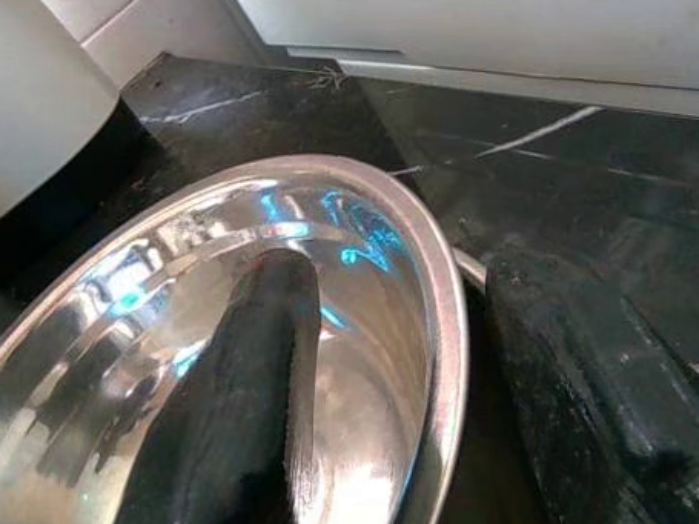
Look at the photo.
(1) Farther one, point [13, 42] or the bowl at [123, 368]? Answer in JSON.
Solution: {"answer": "point [13, 42]"}
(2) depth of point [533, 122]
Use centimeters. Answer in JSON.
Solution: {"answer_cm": 21}
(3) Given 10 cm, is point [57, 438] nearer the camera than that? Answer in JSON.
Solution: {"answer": false}
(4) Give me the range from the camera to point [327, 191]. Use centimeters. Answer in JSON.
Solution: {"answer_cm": 14}
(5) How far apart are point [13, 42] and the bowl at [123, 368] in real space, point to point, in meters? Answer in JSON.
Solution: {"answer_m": 0.23}
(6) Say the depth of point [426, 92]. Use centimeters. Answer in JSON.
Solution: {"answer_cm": 25}
